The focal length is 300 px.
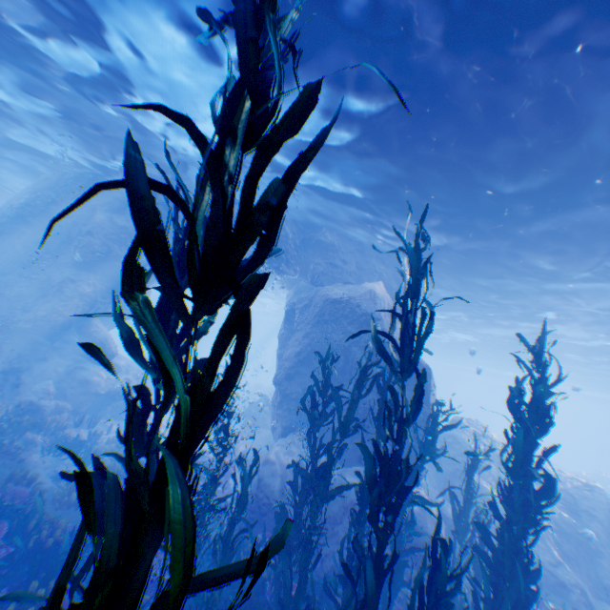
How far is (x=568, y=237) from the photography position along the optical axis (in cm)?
1075

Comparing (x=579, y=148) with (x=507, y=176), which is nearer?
(x=579, y=148)

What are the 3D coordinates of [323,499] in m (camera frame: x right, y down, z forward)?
(0.36, 3.73, 5.83)

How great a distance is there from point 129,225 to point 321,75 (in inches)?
523

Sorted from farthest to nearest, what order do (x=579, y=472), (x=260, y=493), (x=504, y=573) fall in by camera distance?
(x=579, y=472) > (x=260, y=493) > (x=504, y=573)

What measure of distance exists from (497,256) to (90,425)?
21155 mm

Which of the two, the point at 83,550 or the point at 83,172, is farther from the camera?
the point at 83,172

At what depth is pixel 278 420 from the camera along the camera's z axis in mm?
13250

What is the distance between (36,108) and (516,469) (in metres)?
18.6

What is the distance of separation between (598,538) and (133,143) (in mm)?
19227

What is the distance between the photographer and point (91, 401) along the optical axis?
15812mm

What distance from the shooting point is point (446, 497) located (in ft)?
46.9

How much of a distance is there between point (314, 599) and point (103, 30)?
13.2m

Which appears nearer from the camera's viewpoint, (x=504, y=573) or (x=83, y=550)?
(x=504, y=573)

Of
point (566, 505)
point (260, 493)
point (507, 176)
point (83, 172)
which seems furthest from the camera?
point (83, 172)

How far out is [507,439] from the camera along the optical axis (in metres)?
5.67

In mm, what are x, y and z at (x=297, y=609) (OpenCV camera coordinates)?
(-123, 5226, 5234)

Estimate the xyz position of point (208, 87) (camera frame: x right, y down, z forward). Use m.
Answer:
(-2.69, -6.06, 8.49)

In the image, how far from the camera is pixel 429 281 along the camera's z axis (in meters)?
18.5

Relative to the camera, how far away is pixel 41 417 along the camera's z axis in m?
13.5

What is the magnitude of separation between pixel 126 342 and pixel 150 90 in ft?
32.4

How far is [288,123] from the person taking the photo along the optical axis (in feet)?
4.48

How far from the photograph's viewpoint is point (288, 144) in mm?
9906
